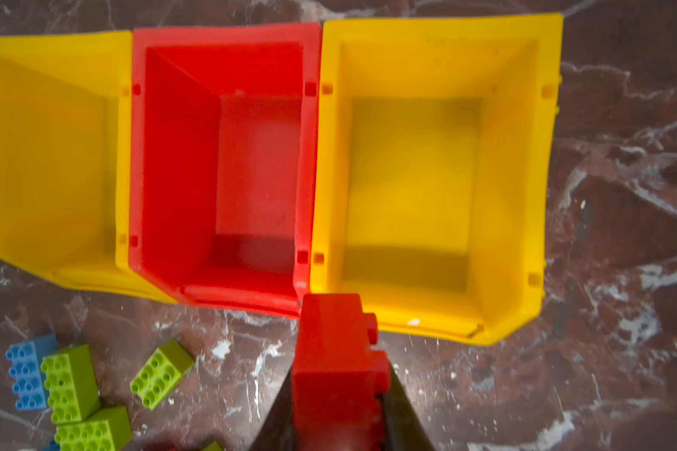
[request] For a product photo, which of the bare yellow bin at 439,97 or the green brick at 70,385 would fit in the smaller light tent? Answer in JSON.
[reply] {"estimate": "the green brick"}
[request] Would the green brick at 70,385 fit inside a box that only just holds the bare yellow bin at 439,97? Answer in JSON.
[reply] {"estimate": "yes"}
